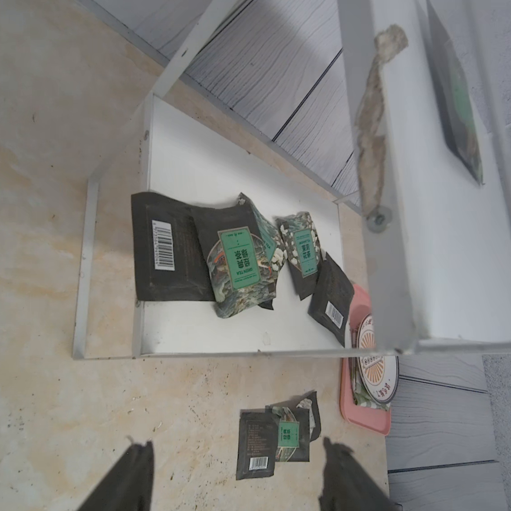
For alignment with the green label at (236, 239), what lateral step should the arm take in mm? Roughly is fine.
Right 8 mm.
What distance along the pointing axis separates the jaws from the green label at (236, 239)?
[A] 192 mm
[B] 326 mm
A
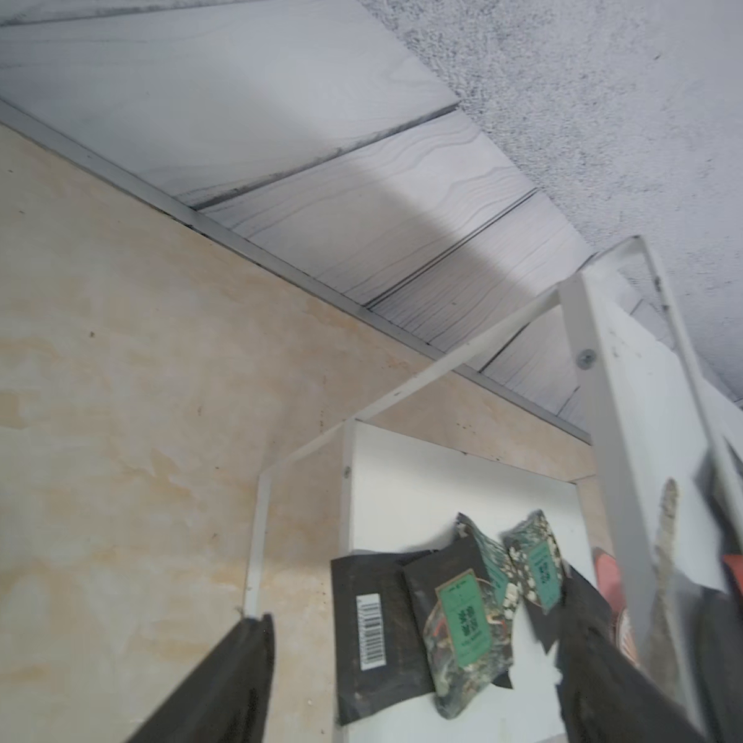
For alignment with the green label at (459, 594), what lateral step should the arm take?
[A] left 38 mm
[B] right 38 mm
B
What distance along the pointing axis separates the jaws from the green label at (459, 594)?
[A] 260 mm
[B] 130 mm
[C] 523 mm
B
